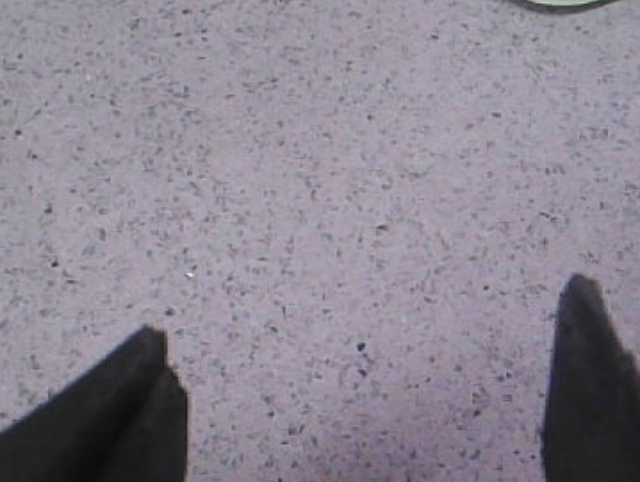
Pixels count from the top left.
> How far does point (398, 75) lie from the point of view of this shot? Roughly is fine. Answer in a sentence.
Point (398, 75) lies at roughly 31 centimeters from the camera.
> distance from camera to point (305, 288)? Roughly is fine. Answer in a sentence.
Looking through the camera, point (305, 288) is about 28 centimeters away.
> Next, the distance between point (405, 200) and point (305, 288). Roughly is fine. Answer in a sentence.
The distance separating point (405, 200) and point (305, 288) is roughly 5 centimeters.
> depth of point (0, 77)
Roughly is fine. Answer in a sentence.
Along the camera's viewing axis, point (0, 77) is 32 centimeters out.
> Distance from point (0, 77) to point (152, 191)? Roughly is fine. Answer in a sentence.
The distance from point (152, 191) to point (0, 77) is 7 centimeters.
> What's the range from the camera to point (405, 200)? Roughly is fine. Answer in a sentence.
Looking through the camera, point (405, 200) is about 29 centimeters away.
